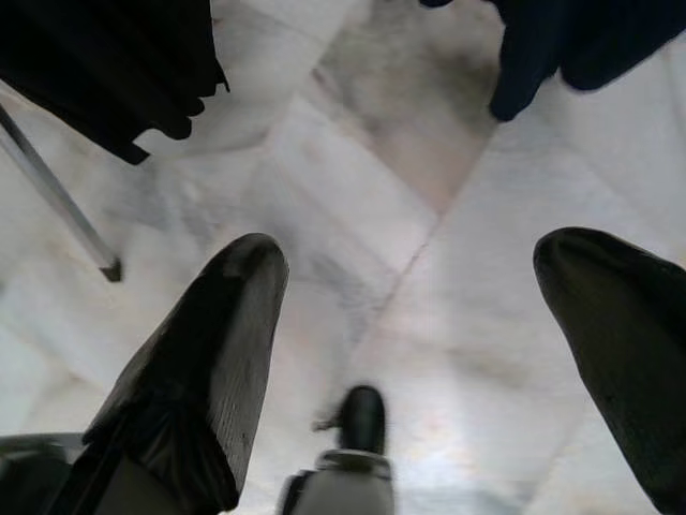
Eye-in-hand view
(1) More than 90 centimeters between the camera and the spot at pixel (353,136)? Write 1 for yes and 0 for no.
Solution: 0
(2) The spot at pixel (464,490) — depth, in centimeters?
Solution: 61.1 centimeters
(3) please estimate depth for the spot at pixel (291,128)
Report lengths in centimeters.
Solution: 70.5 centimeters
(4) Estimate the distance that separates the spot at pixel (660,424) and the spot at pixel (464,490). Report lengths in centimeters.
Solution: 64.2 centimeters
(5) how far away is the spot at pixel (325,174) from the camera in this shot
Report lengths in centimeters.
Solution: 68.9 centimeters
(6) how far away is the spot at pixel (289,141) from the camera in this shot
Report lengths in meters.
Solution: 0.702 meters
